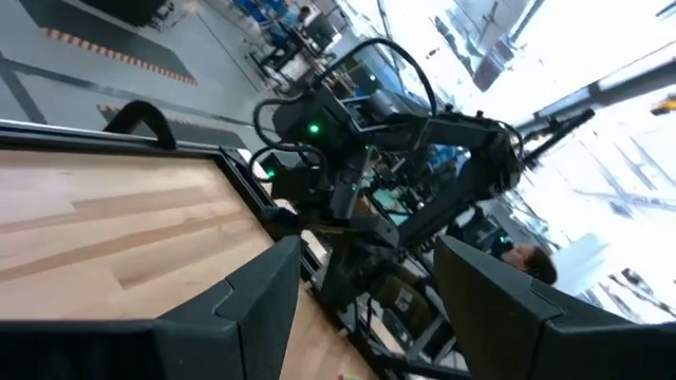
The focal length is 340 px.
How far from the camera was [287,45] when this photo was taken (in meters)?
5.274

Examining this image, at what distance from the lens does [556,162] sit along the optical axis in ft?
14.814

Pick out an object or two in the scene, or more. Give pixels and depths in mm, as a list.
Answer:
- table (315,336): 565 mm

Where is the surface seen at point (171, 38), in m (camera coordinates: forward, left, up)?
(3.653, 1.815, 1.663)

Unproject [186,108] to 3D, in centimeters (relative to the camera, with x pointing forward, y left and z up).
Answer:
(285.9, 129.0, 71.1)

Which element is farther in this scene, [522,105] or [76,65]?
[522,105]

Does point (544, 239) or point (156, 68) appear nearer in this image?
point (156, 68)

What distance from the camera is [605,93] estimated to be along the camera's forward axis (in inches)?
85.04

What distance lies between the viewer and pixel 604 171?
12.920 ft

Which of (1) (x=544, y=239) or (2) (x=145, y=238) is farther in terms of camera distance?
(1) (x=544, y=239)

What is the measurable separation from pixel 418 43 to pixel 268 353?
5.430 metres

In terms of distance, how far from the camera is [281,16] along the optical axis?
17.083 feet

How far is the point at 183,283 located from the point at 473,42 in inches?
198.43

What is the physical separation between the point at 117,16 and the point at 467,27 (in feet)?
13.083

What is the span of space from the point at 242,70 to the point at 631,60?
4.612m

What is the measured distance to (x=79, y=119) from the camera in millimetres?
1759

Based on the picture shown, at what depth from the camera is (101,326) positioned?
0.114 ft

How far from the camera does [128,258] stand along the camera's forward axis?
0.378m
